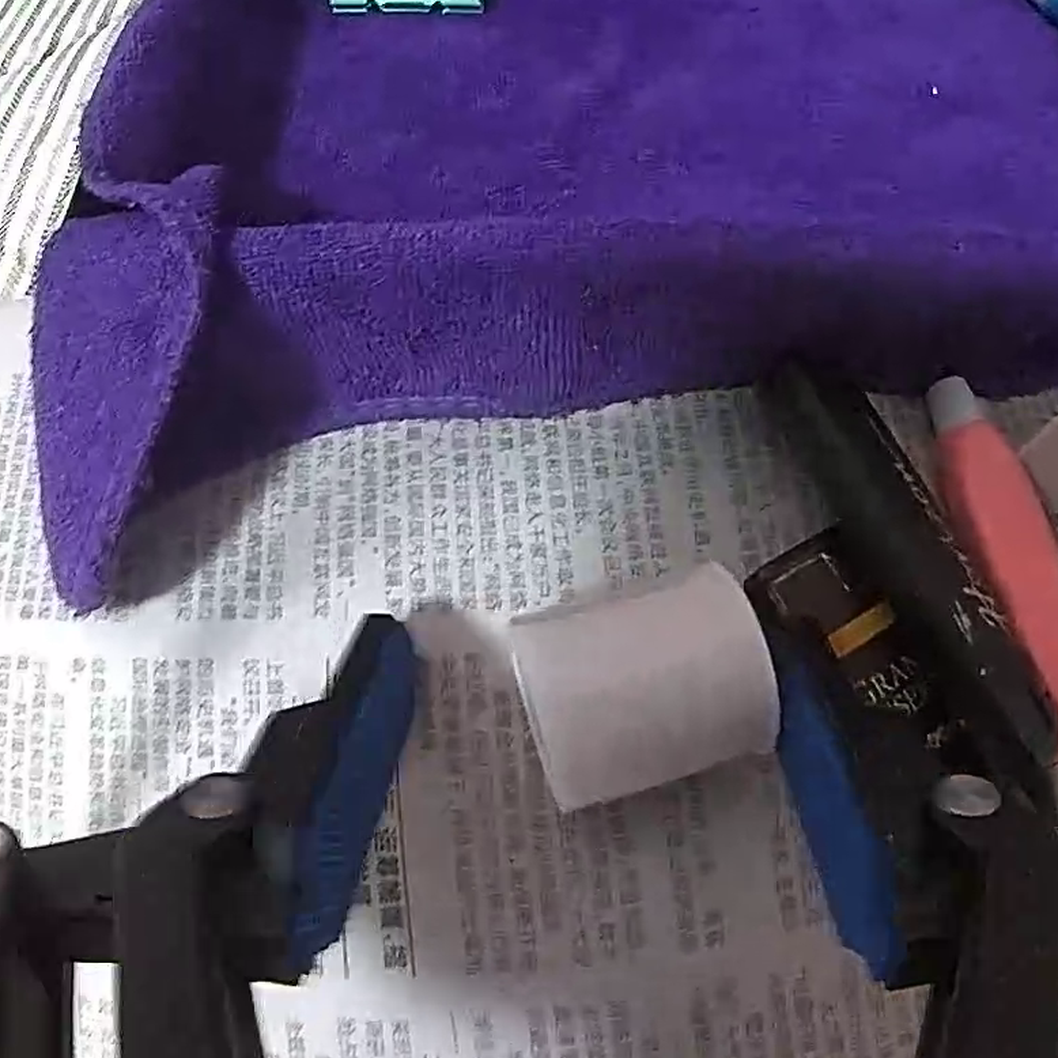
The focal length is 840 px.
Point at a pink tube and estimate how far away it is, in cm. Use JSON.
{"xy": [1012, 567], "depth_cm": 13.1}
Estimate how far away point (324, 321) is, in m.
0.125
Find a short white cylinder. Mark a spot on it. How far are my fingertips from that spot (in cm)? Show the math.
Where the fingertips would meet: at (589, 643), depth ≈ 13.1 cm
Short white cylinder: at (645, 690), depth ≈ 10.4 cm
Forward = object depth - fingertip depth = 10.4 - 13.1 = -2.7 cm
Right of the fingertips ≈ 0.7 cm
Down from the fingertips ≈ -0.1 cm
Straight-line distance = √(forward² + right² + down²) = √((-2.7)² + 0.7² + (-0.1)²) = 2.8 cm
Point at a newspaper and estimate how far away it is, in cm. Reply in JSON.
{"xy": [87, 703], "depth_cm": 11.5}
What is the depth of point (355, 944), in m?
0.103
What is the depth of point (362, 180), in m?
0.170
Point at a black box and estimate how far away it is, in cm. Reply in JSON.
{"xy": [890, 554], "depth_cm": 12.1}
